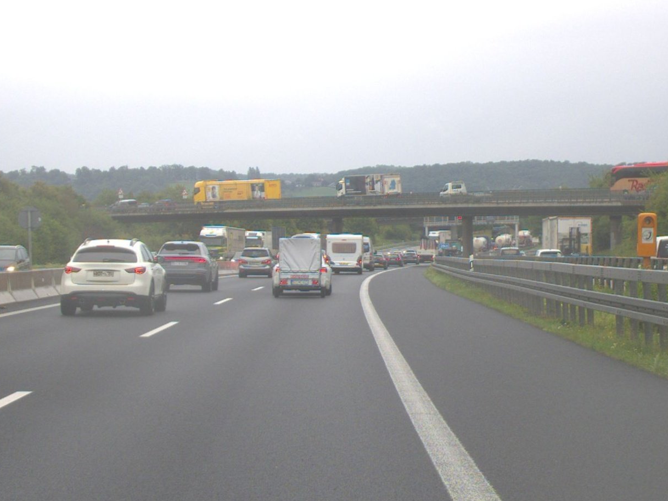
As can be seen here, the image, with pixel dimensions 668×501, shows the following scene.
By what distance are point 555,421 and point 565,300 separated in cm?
2617

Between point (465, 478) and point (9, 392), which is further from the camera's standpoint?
point (9, 392)

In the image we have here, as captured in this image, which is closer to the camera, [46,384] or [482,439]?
[482,439]

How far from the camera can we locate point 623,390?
19.9 meters

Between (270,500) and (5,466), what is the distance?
2.28m

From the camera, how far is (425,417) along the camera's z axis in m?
16.6

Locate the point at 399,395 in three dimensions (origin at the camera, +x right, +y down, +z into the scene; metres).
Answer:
(0.66, 1.45, 18.99)

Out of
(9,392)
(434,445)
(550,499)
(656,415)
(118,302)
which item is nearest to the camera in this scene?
(550,499)

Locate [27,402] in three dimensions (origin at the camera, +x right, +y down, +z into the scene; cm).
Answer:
(-292, 144, 1789)

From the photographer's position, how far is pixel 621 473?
497 inches

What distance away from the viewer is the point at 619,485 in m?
12.0

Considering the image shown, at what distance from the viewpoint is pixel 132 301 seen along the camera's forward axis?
39.1m

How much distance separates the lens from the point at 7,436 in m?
14.8

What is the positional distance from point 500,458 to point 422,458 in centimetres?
56

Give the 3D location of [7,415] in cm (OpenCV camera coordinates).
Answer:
(-291, 145, 1672)

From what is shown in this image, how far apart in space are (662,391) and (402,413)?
3881 millimetres

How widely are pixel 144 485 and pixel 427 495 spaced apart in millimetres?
1888

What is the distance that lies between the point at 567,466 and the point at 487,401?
529 centimetres

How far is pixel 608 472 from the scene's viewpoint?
1254cm

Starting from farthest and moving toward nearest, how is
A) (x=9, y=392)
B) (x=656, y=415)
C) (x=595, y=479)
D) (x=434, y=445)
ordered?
(x=9, y=392) → (x=656, y=415) → (x=434, y=445) → (x=595, y=479)

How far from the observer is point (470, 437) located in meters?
15.1

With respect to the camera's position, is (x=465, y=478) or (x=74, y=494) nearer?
(x=74, y=494)

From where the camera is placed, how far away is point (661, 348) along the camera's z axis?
2773 cm
